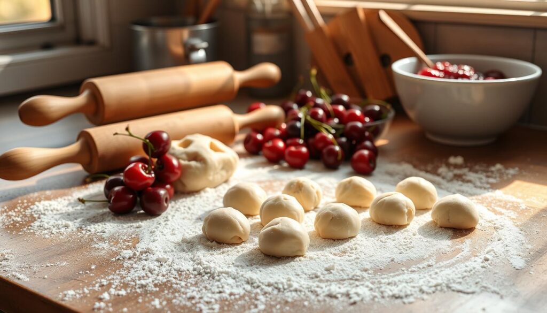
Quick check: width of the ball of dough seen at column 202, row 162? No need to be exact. Roughly 0.1 metres.
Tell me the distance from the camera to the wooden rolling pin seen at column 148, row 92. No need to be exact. Roughly 1.3 metres.
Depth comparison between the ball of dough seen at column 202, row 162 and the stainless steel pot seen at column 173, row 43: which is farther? The stainless steel pot.
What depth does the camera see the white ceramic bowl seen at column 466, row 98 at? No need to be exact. Roughly 1.2 metres.
